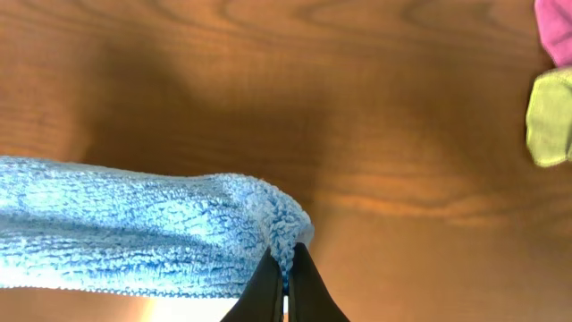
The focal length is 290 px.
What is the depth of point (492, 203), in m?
0.329
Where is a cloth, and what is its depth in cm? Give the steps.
Pixel: (549, 114)
Edge pixels: (549, 72), (549, 165)
Apparent size = 165 - 72 = 93 px
Actual size ~ 10.7 cm
Distance = focal length * actual size / apparent size = 290 * 10.7 / 93 = 33.4 cm
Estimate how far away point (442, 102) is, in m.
0.348
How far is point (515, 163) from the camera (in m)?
0.335
